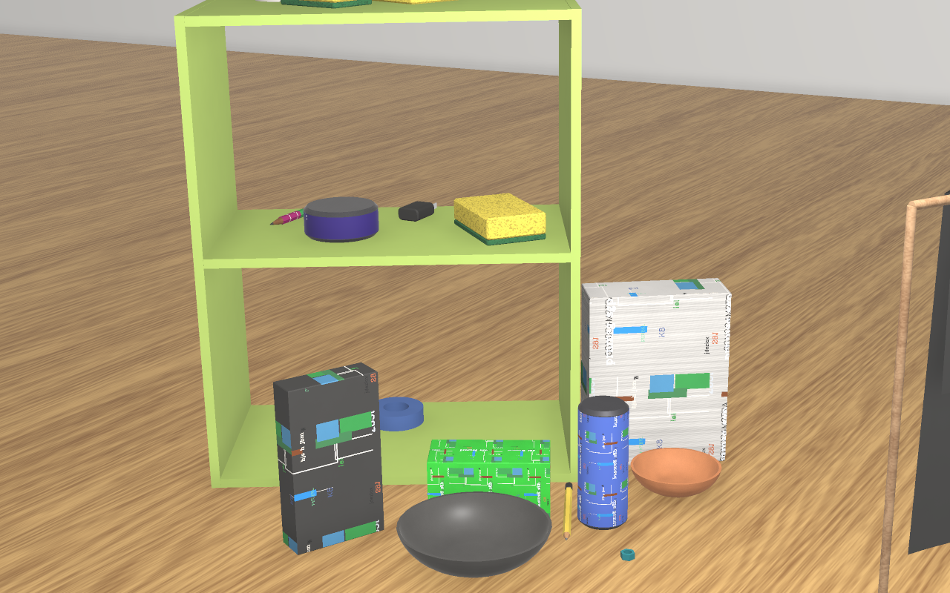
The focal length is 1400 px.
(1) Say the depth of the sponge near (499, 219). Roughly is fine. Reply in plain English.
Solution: The sponge near (499, 219) sits about 1.5 meters away.
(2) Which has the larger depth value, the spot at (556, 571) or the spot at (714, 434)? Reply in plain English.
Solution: That would be the spot at (714, 434).
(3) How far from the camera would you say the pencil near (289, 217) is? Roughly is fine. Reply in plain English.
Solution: It's about 1.7 meters away.
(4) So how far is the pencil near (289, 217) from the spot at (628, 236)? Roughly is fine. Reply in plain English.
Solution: Around 1.1 meters.
